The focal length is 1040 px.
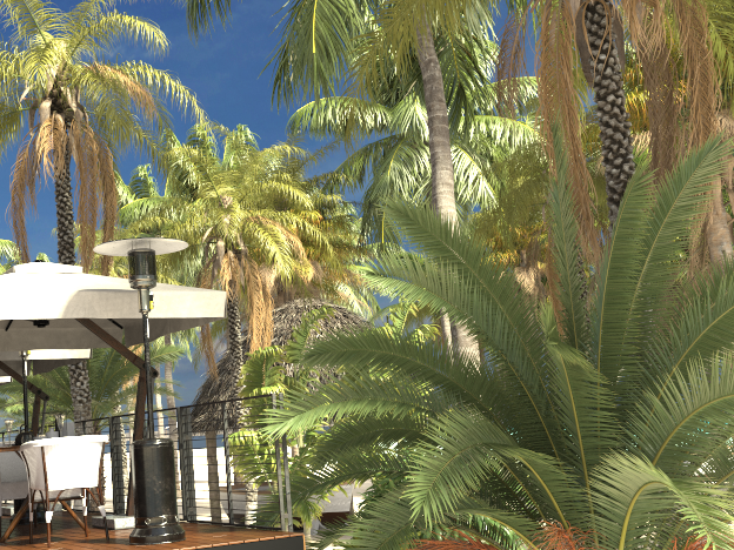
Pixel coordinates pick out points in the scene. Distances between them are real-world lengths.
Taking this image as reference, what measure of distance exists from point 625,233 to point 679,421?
4.33 ft

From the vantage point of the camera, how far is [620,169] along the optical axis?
34.6 ft

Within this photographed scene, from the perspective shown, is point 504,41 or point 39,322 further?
point 504,41

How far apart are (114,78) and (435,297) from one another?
15909 millimetres

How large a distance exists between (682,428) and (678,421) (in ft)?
0.18

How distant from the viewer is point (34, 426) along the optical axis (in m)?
11.8

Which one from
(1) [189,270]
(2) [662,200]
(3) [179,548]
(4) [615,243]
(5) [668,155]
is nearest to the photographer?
(3) [179,548]

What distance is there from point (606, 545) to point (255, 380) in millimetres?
9752

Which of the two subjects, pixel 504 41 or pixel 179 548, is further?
pixel 504 41

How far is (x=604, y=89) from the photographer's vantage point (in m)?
10.7

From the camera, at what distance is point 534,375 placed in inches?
331

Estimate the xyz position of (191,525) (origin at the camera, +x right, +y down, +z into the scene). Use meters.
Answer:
(-1.44, 2.06, 8.44)

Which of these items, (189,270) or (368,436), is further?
(189,270)

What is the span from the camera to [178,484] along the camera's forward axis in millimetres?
48244

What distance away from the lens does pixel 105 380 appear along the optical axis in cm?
2348

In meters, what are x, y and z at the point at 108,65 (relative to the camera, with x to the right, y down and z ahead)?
(-5.71, -4.65, 22.76)

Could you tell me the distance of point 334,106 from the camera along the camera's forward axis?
107ft

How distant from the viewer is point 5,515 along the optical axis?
11.4 metres

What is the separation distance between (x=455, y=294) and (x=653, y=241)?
5.51 ft

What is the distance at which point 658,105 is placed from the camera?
451 inches

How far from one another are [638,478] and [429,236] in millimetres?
2689

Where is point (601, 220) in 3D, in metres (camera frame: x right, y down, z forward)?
(5.56, -1.30, 25.48)

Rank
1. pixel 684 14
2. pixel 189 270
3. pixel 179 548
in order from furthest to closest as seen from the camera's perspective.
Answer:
pixel 189 270, pixel 684 14, pixel 179 548
